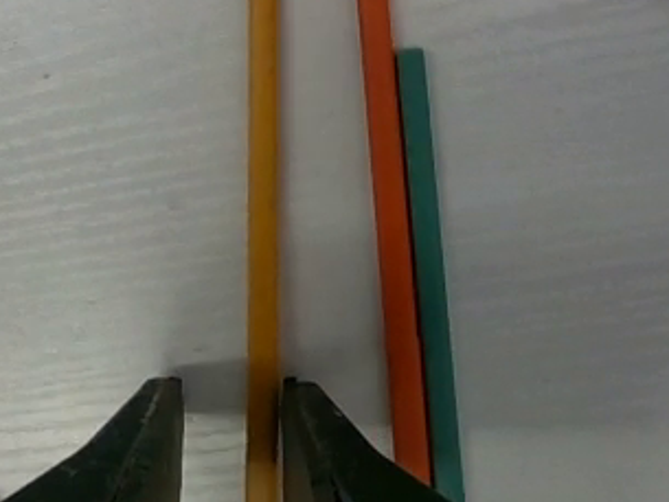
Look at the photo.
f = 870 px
Question: Could you tell me how far apart the red handle at (376, 86) and the orange handle at (259, 152) really are? In cm, please. Return JSON.
Answer: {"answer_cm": 2.0}

Question: What depth does the camera see the red handle at (376, 86) at? In cm, please. Return JSON.
Answer: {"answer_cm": 13.2}

Question: I need the actual distance from the spot at (455, 354) to the spot at (141, 395), not the on-screen one. In cm, please. Return JSON.
Answer: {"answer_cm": 5.3}

